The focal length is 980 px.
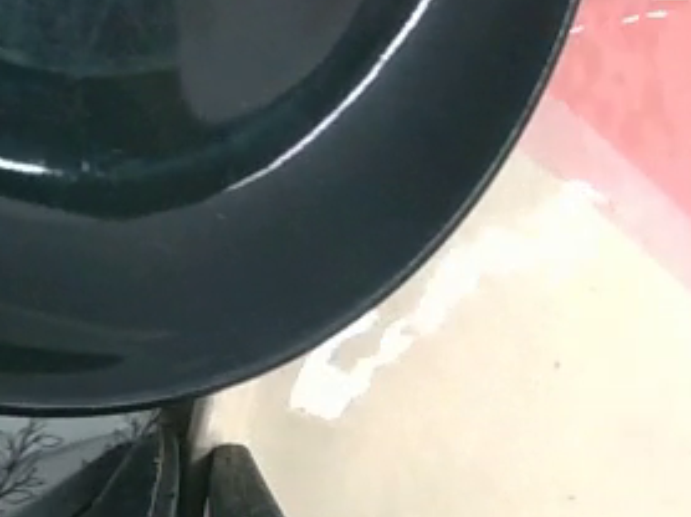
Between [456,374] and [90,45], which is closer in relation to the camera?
[90,45]

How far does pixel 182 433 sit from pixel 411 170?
2.03 inches

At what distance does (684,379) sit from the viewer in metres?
0.190

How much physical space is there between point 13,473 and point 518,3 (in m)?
0.093

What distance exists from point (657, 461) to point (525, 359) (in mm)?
37

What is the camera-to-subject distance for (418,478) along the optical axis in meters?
0.163

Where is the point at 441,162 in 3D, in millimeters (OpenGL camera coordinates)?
(12, 12, -128)

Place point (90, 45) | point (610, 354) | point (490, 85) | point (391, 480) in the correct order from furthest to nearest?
point (610, 354), point (391, 480), point (490, 85), point (90, 45)

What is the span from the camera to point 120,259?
0.104 meters

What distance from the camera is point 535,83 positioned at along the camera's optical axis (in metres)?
0.132

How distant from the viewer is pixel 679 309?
0.188m

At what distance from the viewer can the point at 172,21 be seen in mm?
118

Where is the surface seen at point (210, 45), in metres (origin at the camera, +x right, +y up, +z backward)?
(-0.017, 0.026, -0.122)

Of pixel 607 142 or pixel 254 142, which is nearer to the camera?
pixel 254 142

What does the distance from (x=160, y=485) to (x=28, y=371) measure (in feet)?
0.112

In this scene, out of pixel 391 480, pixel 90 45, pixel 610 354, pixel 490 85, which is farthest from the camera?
pixel 610 354

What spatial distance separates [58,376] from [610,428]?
0.118m

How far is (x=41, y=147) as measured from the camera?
0.105m

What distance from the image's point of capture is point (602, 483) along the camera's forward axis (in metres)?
0.182

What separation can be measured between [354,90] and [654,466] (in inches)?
3.92

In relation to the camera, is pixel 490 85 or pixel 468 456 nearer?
pixel 490 85

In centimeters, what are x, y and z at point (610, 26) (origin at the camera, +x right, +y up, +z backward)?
(4.5, 4.0, -18.2)

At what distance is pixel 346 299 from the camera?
0.116 m
